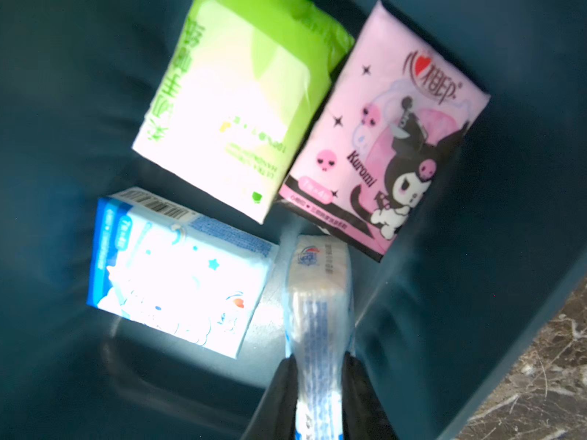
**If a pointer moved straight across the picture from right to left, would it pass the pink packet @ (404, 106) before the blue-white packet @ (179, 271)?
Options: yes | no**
yes

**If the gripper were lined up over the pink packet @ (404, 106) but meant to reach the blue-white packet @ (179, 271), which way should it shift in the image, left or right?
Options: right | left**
left

